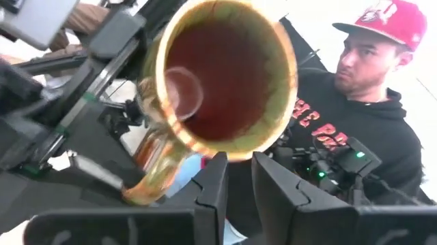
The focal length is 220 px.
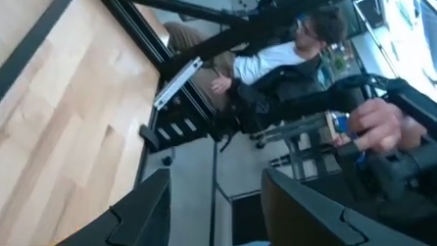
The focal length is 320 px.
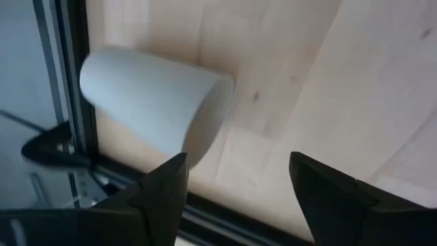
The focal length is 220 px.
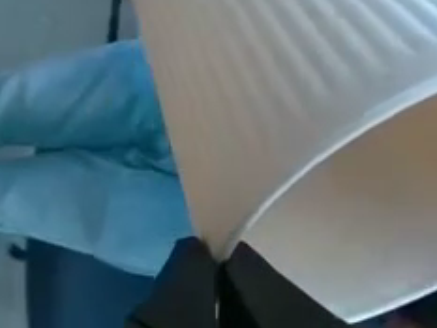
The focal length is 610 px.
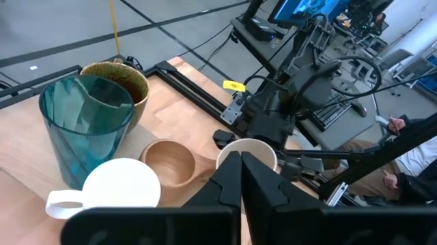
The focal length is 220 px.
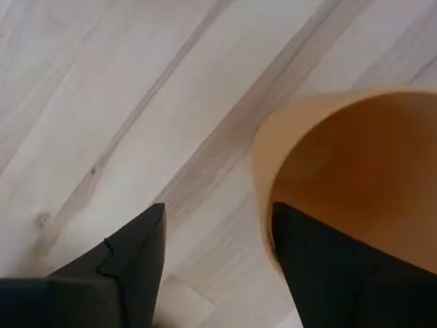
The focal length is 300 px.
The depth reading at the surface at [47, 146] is 194 mm.
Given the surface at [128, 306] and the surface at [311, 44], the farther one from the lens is the surface at [311, 44].
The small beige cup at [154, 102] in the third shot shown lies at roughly 142 mm from the camera.
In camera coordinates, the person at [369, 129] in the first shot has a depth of 571 mm.
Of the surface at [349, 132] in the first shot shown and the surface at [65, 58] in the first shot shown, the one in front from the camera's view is the surface at [65, 58] in the first shot shown.
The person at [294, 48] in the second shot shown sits 2077 mm from the camera.
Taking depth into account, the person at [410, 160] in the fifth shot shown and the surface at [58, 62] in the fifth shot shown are 2849 mm apart.
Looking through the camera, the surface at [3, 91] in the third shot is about 1637 mm away.
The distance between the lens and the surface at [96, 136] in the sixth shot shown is 195 mm.
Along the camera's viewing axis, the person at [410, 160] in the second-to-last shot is 1623 mm out.
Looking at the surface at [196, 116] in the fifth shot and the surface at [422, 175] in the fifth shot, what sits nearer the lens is the surface at [196, 116] in the fifth shot.
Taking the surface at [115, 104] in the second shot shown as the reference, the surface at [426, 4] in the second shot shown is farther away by 3893 mm.
